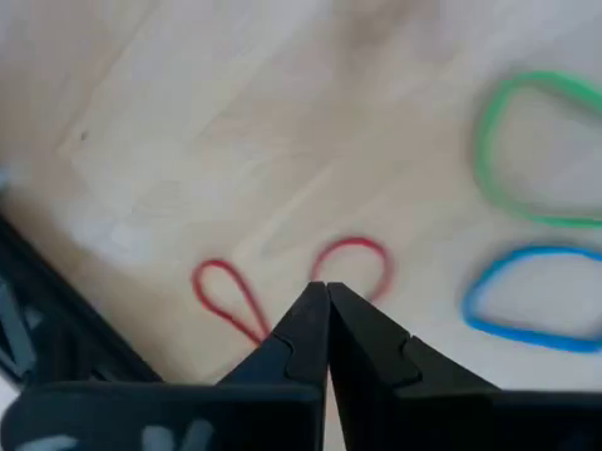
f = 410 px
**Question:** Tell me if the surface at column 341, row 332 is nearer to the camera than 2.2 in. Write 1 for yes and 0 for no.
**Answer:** 0

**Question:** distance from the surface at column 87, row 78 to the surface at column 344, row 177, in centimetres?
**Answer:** Approximately 12.5 cm

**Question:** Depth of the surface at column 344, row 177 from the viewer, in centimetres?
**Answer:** Approximately 17.2 cm

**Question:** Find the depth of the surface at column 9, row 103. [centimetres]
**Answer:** Approximately 19.1 cm

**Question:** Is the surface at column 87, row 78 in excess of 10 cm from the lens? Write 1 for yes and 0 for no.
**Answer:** 1

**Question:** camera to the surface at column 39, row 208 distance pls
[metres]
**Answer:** Approximately 0.209 m

